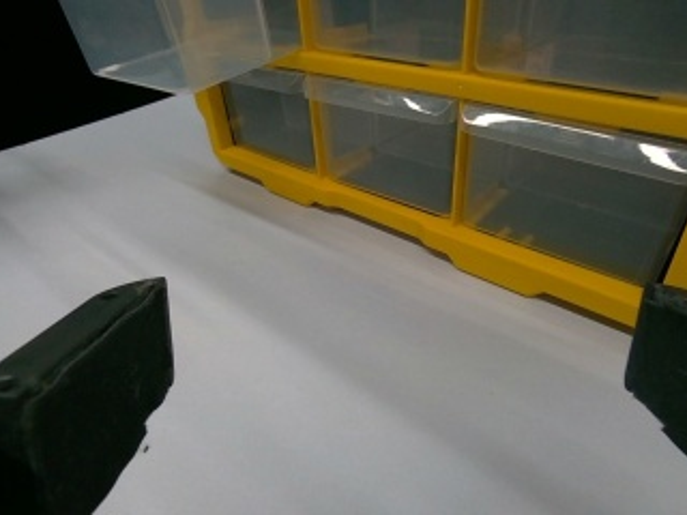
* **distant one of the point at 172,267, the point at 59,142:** the point at 59,142
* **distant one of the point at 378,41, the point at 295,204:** the point at 295,204
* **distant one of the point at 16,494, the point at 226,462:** the point at 226,462
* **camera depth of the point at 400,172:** 321 millimetres
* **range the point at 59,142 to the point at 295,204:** 360 millimetres
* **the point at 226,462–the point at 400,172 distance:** 209 millimetres
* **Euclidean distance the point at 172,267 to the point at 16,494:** 286 millimetres
